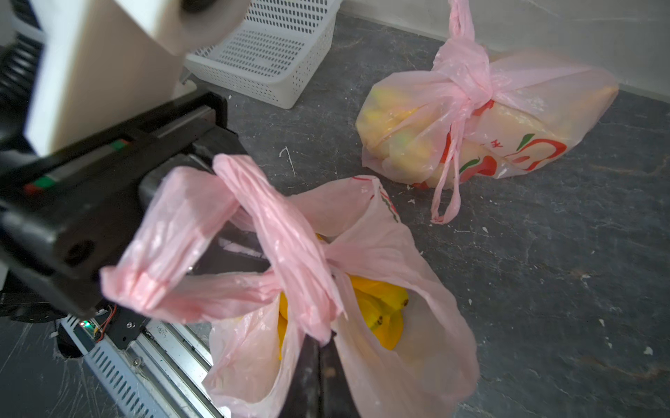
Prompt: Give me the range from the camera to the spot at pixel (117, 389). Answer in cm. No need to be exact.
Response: 35

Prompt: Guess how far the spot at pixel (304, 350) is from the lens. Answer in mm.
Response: 73

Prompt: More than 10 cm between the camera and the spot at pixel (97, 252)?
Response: no

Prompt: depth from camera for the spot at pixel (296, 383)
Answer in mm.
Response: 65

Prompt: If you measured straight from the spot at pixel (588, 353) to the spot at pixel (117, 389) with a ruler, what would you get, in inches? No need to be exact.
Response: 25

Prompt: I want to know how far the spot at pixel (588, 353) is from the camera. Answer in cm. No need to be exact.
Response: 29

